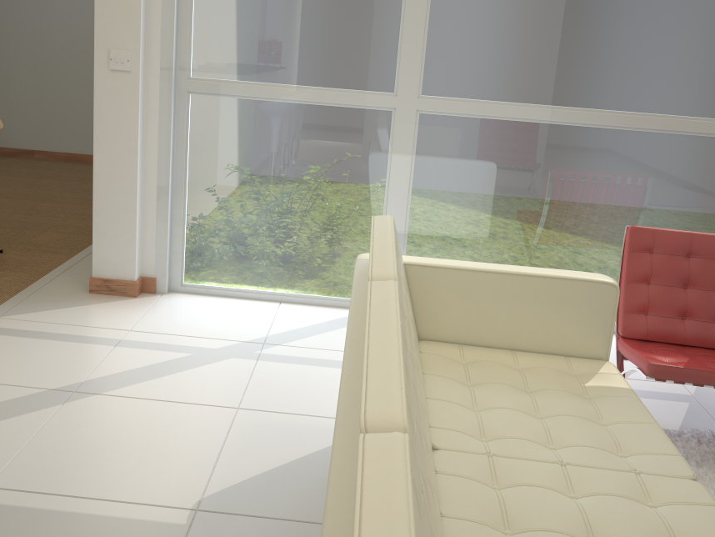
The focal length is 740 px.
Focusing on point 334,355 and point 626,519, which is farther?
point 334,355

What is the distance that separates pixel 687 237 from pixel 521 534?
2058 millimetres

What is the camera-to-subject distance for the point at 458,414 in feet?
7.48

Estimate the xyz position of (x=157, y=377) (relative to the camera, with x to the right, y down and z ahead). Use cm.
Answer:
(-89, 48, 333)

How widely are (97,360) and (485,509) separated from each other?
7.23ft

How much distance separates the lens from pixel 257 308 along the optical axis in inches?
168

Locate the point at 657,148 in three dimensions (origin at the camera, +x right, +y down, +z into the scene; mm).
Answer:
(1655, -663, 4094)

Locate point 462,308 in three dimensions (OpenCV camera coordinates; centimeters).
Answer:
(39, 15, 278)

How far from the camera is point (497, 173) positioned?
4162 mm

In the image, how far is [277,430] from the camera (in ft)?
9.78

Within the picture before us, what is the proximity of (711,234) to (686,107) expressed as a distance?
3.33 ft

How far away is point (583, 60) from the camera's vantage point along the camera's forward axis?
13.0ft

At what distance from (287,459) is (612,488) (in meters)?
1.23

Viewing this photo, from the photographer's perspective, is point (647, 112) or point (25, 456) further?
point (647, 112)

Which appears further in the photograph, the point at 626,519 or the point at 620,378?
the point at 620,378

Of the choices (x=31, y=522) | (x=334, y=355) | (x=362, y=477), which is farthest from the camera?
(x=334, y=355)

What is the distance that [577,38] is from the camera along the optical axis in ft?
12.9

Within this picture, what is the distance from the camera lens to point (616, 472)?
6.76 feet

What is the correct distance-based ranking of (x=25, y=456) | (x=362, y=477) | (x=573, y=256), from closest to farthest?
(x=362, y=477) → (x=25, y=456) → (x=573, y=256)

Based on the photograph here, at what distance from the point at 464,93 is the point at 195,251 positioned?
181 cm

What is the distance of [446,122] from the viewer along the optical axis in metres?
4.09

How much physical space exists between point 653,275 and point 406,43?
5.72 feet

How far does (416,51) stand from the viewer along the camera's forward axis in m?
3.97
